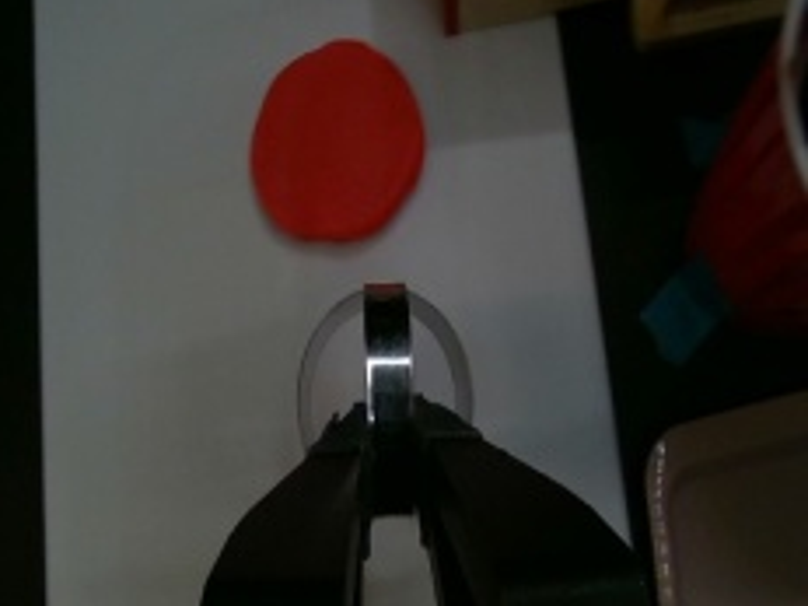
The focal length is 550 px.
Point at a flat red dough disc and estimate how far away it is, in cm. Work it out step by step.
Position in the image: (341, 141)
Endpoints: (253, 141), (424, 141)
Apparent size = 424 - 253 = 171 px
True size: about 8.0 cm
Distance from the camera = focal length * true size / apparent size = 550 * 8.0 / 171 = 25.7 cm
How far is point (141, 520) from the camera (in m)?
0.255
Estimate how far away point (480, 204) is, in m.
0.249
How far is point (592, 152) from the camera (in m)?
0.249
